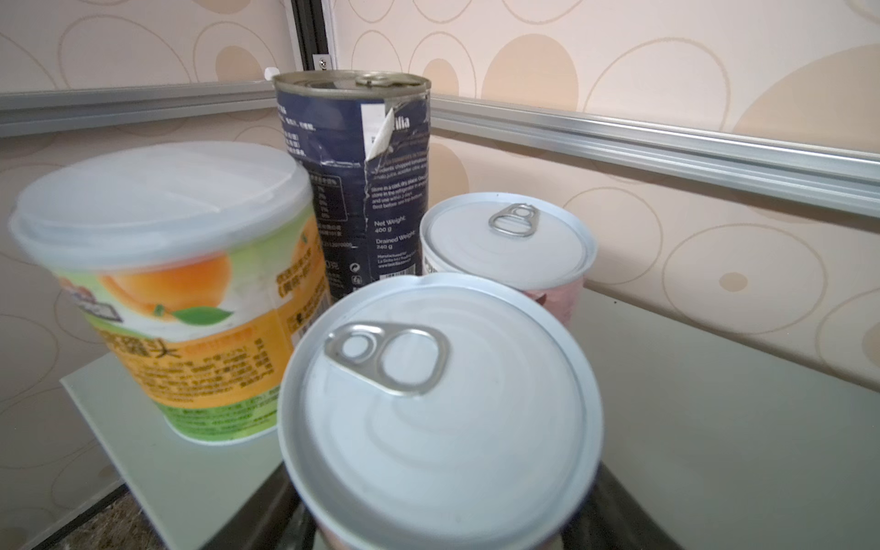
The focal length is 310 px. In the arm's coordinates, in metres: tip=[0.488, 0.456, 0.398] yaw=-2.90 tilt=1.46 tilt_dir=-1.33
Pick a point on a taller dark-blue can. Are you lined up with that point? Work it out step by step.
Taller dark-blue can: at (353, 190)
Going straight down, the gripper lands at: (436, 447)
Offset right in the image ≈ -0.040 m
Offset up in the image ≈ 0.088 m
Image right, in the arm's axes = (cos(yaw), sin(yaw)) = (cos(-2.90), sin(-2.90)) = (-0.971, -0.239)
Image up, in the arm's axes = (-sin(yaw), cos(yaw)) = (0.239, -0.971)
Move = offset right × image right + offset up × image up = -0.040 × (-0.971, -0.239) + 0.088 × (0.239, -0.971) = (0.060, -0.076) m
Goal = tip + move = (0.488, 0.456) + (0.060, -0.076) = (0.548, 0.380) m
Distance to move = √(0.060² + (-0.076)²) = 0.097 m
Lined up (within 0.02 m)? 0.097 ≥ 0.02, so no
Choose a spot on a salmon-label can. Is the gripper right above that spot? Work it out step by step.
Salmon-label can: at (438, 404)
Going straight down, the gripper lands at: (436, 447)
Offset right in the image ≈ 0.000 m
Offset up in the image ≈ -0.009 m (measured parallel to the ground, though from here the point appears above the landing spot)
Image right, in the arm's axes = (cos(yaw), sin(yaw)) = (cos(-2.90), sin(-2.90)) = (-0.971, -0.239)
Image up, in the arm's axes = (-sin(yaw), cos(yaw)) = (0.239, -0.971)
Move = offset right × image right + offset up × image up = 0.000 × (-0.971, -0.239) + (-0.009) × (0.239, -0.971) = (-0.002, 0.009) m
Goal = tip + move = (0.488, 0.456) + (-0.002, 0.009) = (0.486, 0.465) m
Distance to move = √((-0.002)² + 0.009²) = 0.009 m
Lined up (within 0.02 m)? 0.009 < 0.02, so yes
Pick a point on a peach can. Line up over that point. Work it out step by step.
Peach can: at (166, 286)
Going straight down, the gripper lands at: (436, 447)
Offset right in the image ≈ -0.072 m
Offset up in the image ≈ 0.015 m
Image right, in the arm's axes = (cos(yaw), sin(yaw)) = (cos(-2.90), sin(-2.90)) = (-0.971, -0.239)
Image up, in the arm's axes = (-sin(yaw), cos(yaw)) = (0.239, -0.971)
Move = offset right × image right + offset up × image up = -0.072 × (-0.971, -0.239) + 0.015 × (0.239, -0.971) = (0.073, 0.003) m
Goal = tip + move = (0.488, 0.456) + (0.073, 0.003) = (0.561, 0.459) m
Distance to move = √(0.073² + 0.003²) = 0.073 m
Lined up to begin with (within 0.02 m)? 0.073 ≥ 0.02, so no
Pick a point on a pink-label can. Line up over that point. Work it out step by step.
Pink-label can: at (507, 238)
Going straight down, the gripper lands at: (436, 447)
Offset right in the image ≈ 0.031 m
Offset up in the image ≈ 0.070 m
Image right, in the arm's axes = (cos(yaw), sin(yaw)) = (cos(-2.90), sin(-2.90)) = (-0.971, -0.239)
Image up, in the arm's axes = (-sin(yaw), cos(yaw)) = (0.239, -0.971)
Move = offset right × image right + offset up × image up = 0.031 × (-0.971, -0.239) + 0.070 × (0.239, -0.971) = (-0.013, -0.075) m
Goal = tip + move = (0.488, 0.456) + (-0.013, -0.075) = (0.475, 0.381) m
Distance to move = √((-0.013)² + (-0.075)²) = 0.076 m
Lined up to begin with (within 0.02 m)? 0.076 ≥ 0.02, so no
